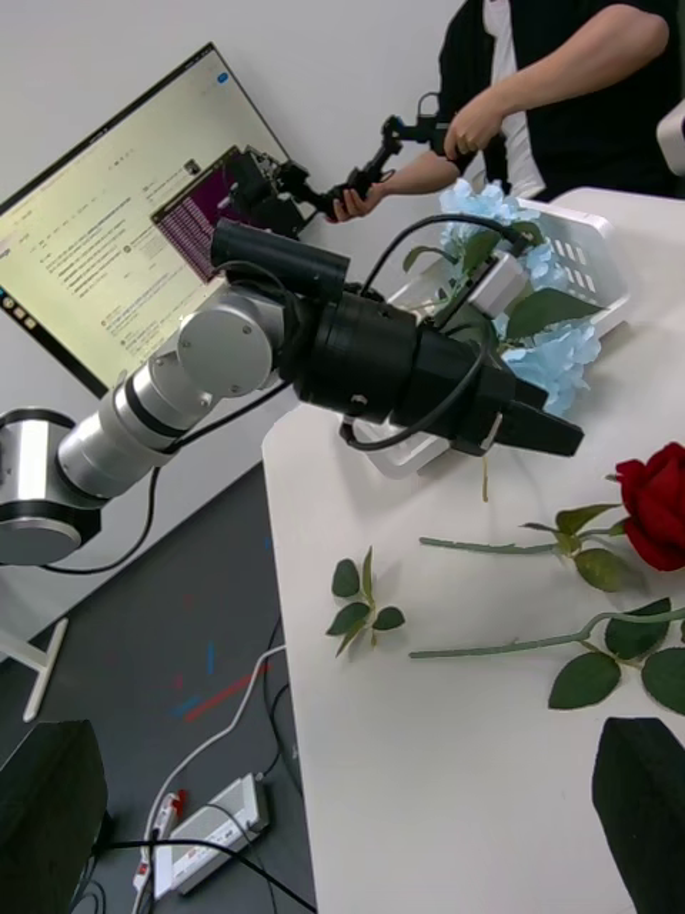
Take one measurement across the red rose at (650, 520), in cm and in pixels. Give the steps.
Actual size ≈ 8.3 cm
Edges: (650, 457), (650, 564)
Apparent size = 564 - 457 = 107 px
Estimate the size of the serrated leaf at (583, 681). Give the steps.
Actual size ≈ 4.5 cm
Edges: (555, 681), (620, 681)
Apparent size = 620 - 555 = 65 px
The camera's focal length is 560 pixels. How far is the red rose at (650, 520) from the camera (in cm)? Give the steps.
Depth = focal length · actual size / apparent size = 560 · 8.3 / 107 = 43.4 cm
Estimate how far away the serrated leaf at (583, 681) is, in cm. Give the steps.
Depth = focal length · actual size / apparent size = 560 · 4.5 / 65 = 38.8 cm
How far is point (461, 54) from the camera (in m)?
1.187
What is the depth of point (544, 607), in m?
0.476
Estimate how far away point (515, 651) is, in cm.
46.5
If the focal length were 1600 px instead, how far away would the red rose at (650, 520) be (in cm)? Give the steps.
Depth = focal length · actual size / apparent size = 1600 · 8.3 / 107 = 124.1 cm
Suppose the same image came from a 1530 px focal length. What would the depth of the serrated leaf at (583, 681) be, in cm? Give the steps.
Depth = focal length · actual size / apparent size = 1530 · 4.5 / 65 = 105.9 cm
